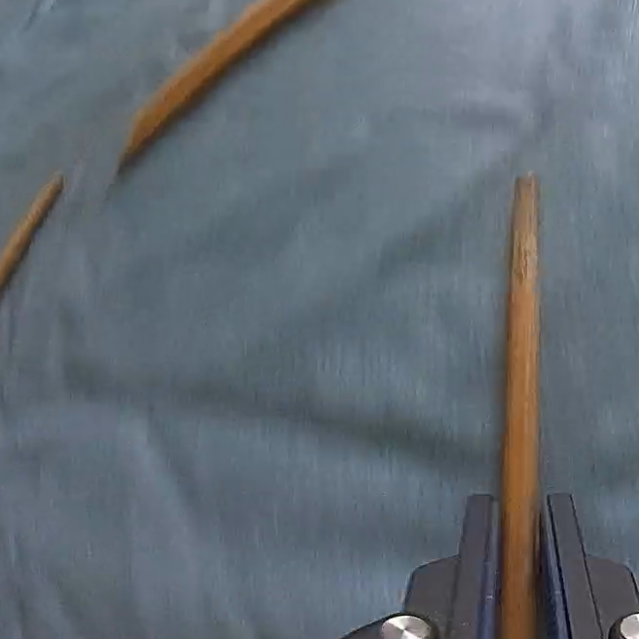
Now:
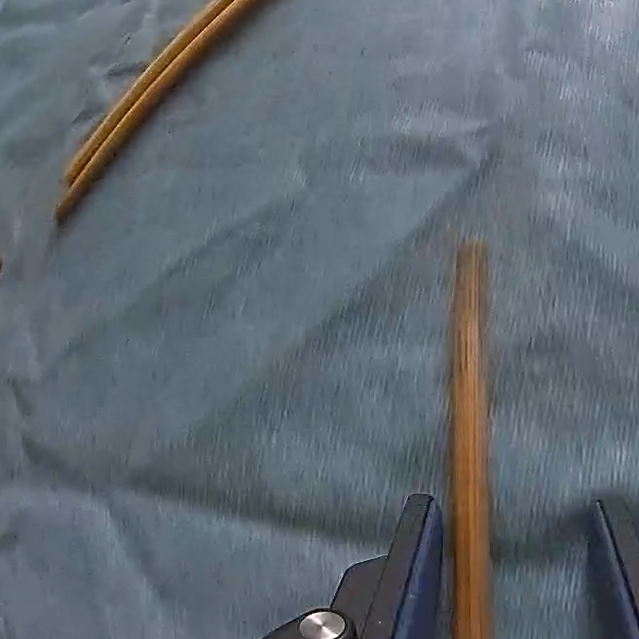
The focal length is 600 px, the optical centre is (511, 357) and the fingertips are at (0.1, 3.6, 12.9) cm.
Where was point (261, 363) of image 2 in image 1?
[319, 289]
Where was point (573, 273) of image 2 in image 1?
[617, 223]
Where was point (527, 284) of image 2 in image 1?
[575, 230]
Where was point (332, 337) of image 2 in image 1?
[390, 265]
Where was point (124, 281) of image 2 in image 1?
[185, 218]
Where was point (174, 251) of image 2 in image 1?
[237, 194]
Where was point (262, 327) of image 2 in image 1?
[321, 257]
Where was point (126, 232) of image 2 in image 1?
[189, 177]
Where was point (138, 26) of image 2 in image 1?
[206, 7]
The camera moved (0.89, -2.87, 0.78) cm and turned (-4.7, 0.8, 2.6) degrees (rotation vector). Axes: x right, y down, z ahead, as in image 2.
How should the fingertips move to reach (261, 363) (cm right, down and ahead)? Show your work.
In image 1: (319, 289)
Lens distortion: noticeable, but triangulation still works here
Without the rotation = (319, 289) rotated by (4.7, -0.8, -2.6) degrees = (303, 247)
Shift in y = 247 - 363 = -116 px
Pixels from centre = 247 - 357 = -110 px
Depth = (focal length * move down - pixels from centre * move ahead) / shift = (600 * (-2.87) - (-110) * 0.78) / (-116) = (-1722 - (-85.8)) / (-116) = -1636.2 / (-116) = 14.1 cm
Right of the camera ≈ -6.3 cm
Down from the camera ≈ 0.2 cm
Offset = (right, down, depth) - fingertips = (-6.3, 0.2, 14.1) - (0.1, 3.6, 12.9) = (-6.4, -3.4, 1.2) cm
Would closing now pinch that exact spot? no
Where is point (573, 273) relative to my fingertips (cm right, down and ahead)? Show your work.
In image 1: (617, 223)
Lens distortion: small
Without the rotation = (617, 223) rotated by (4.7, -0.8, -2.6) degrees = (603, 166)
Shift in y = 166 - 273 = -107 px
Pixels from centre = 166 - 357 = -191 px
Depth = (focal length * move down - pixels from centre * move ahead) / shift = (600 * (-2.87) - (-191) * 0.78) / (-107) = (-1722 - (-148.98)) / (-107) = -1573.02 / (-107) = 14.7 cm
Right of the camera = (x - centre x) * depth / focal length = (573 - 511) * 14.7 / 600 = 1.5 cm
Down from the camera = (y - centre y) * depth / focal length = (273 - 357) * 14.7 / 600 = -2.1 cm
Offset = (right, down, depth) - fingertips = (1.5, -2.1, 14.7) - (0.1, 3.6, 12.9) = (1.4, -5.7, 1.8) cm
Would closing now pinch that exact spot? no
